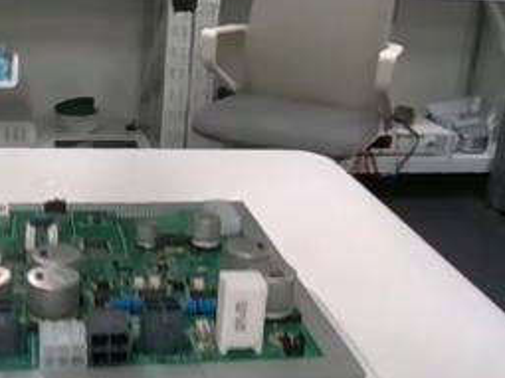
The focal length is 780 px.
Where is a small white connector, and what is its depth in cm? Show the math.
Pixel: (58, 345)
Edge pixels: (40, 346), (86, 346)
Size in the image = 86 − 40 = 46 px
Physical size ≈ 1.4 cm
Distance from the camera = focal length × physical size / size in the image = 780 × 1.4 / 46 = 23.7 cm
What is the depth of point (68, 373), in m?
0.24
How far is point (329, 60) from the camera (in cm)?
239.1
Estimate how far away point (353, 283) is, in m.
0.68
